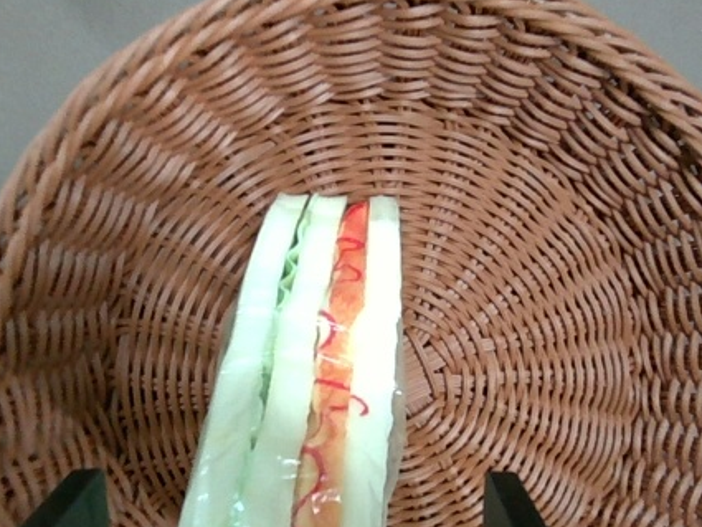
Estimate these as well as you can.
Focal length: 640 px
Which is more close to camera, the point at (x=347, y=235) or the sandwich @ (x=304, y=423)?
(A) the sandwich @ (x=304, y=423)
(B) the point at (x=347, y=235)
(A)
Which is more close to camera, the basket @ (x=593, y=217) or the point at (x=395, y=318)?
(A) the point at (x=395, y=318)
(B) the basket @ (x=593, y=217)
(A)
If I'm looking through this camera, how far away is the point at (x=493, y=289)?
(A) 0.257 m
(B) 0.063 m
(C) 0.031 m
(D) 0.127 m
(A)
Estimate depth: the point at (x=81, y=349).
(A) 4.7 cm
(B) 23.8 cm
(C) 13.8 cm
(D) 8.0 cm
(B)
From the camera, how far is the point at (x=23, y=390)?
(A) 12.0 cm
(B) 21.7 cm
(B)
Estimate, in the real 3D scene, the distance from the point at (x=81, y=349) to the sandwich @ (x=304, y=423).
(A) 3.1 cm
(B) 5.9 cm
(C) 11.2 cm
(C)
